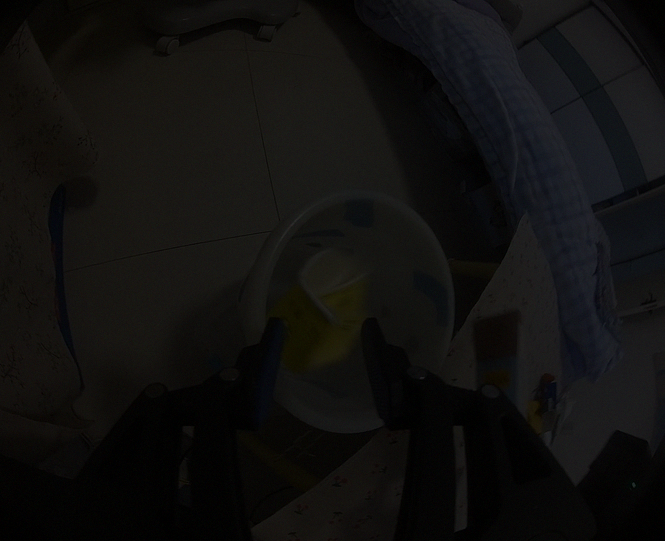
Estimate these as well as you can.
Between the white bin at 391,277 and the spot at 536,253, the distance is 32 centimeters.
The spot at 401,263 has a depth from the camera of 25 centimeters.
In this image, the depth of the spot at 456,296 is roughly 66 centimeters.
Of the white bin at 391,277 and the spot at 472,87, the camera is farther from the spot at 472,87.
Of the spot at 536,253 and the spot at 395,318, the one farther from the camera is the spot at 536,253.
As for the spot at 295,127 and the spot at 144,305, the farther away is the spot at 295,127.
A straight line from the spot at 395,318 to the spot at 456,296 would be 51 centimeters long.
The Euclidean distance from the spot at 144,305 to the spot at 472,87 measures 85 centimeters.
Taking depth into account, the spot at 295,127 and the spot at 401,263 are 47 centimeters apart.
